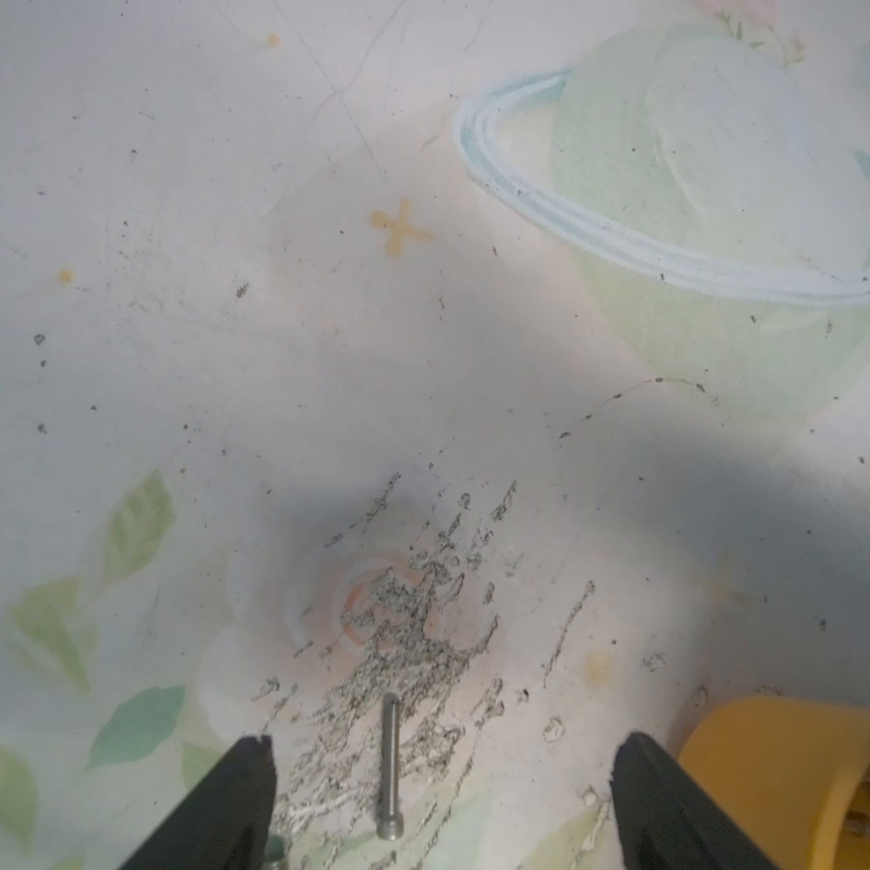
Which way, up or down in the wrist camera picture, should the jaws move so they point straight at the screw at (391, 820)?
A: up B: down
B
Left/right offset of the screw at (391, 820) with respect to the end effector?
Left 0.6 in.
Moving forward 0.5 in along where it's aimed, does the hand stay short of the screw at (391, 820)?
A: Yes B: No
A
